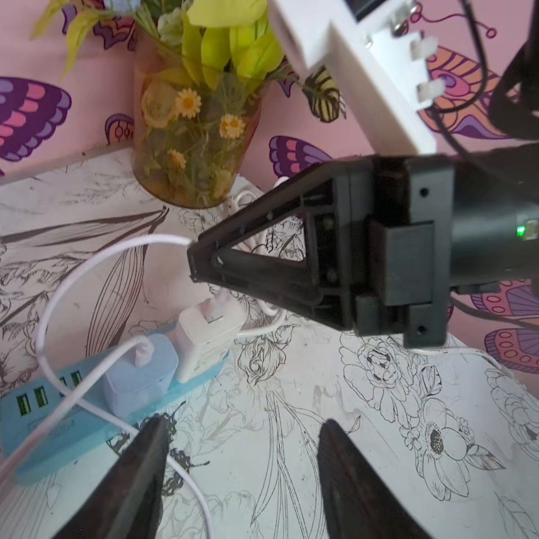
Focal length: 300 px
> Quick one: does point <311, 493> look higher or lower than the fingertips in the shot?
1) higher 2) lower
2)
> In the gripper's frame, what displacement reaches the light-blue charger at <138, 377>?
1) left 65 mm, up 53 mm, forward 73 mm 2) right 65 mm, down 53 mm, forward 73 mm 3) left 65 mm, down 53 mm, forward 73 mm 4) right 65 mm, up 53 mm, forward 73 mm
3)
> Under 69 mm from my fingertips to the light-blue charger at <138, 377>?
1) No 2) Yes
1)
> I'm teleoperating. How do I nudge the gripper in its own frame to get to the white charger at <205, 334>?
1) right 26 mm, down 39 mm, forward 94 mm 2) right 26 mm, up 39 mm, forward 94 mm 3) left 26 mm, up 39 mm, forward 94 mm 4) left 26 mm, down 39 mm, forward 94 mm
4)
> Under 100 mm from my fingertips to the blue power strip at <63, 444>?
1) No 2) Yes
1)
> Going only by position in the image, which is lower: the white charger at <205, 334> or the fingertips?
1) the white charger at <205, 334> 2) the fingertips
2)
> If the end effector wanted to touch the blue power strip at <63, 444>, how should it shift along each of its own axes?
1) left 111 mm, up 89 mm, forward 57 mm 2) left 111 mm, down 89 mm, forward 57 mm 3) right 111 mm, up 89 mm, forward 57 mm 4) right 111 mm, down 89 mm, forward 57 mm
2)
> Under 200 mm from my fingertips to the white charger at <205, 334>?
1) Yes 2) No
1)
